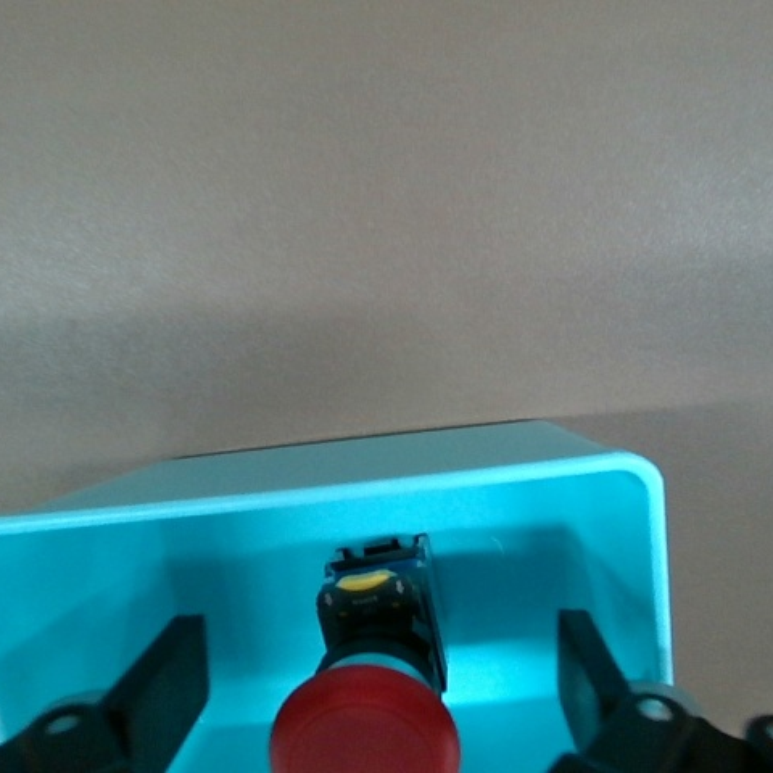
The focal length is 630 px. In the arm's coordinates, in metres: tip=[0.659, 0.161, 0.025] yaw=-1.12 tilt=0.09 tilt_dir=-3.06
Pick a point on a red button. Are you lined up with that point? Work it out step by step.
Red button: pixel (364, 730)
Going straight down, the gripper lands at: (384, 629)
Offset right in the picture ≈ 0.001 m
Offset up in the picture ≈ 0.007 m, after correcting for the viewing angle (in raw pixels, the point is below the landing spot)
Picture right, in the arm's axes = (cos(yaw), sin(yaw)) = (cos(-1.12), sin(-1.12)) = (0.436, -0.900)
Picture up, in the arm's axes = (-sin(yaw), cos(yaw)) = (0.900, 0.436)
Move = offset right × picture right + offset up × picture up = 0.001 × (0.436, -0.900) + 0.007 × (0.900, 0.436) = (0.007, 0.002) m
Goal = tip + move = (0.659, 0.161) + (0.007, 0.002) = (0.666, 0.163) m
Length of the move = √(0.007² + 0.002²) = 0.007 m
Lined up (within 0.02 m)? 0.007 < 0.02, so yes
